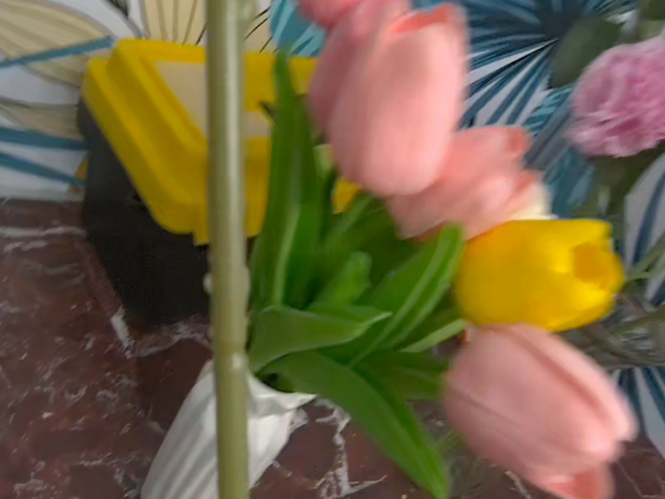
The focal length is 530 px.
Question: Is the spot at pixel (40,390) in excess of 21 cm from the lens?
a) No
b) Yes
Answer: b)

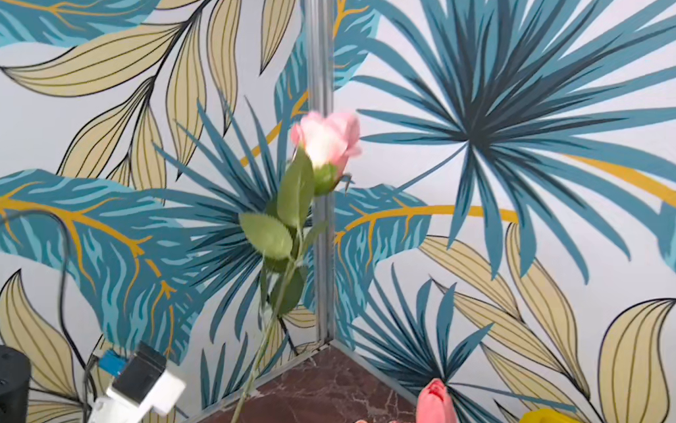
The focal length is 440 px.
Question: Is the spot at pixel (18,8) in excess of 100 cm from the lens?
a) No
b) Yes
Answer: a)

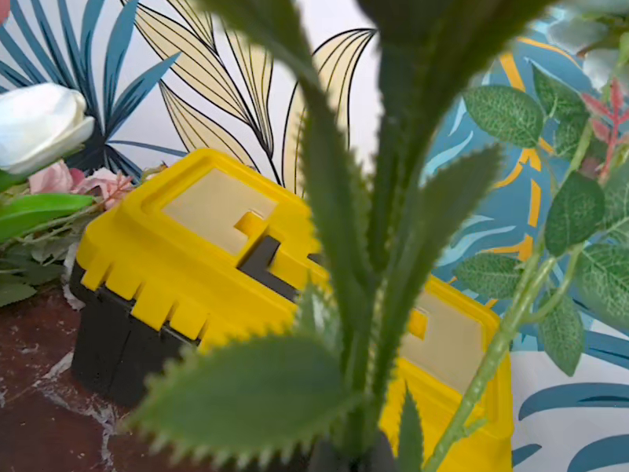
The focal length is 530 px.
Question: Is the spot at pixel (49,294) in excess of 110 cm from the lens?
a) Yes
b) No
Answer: b)

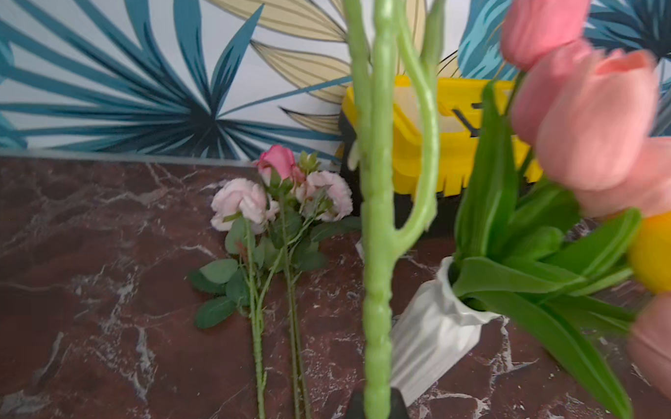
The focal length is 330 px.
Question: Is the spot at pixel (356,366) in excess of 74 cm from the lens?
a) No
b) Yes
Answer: a)

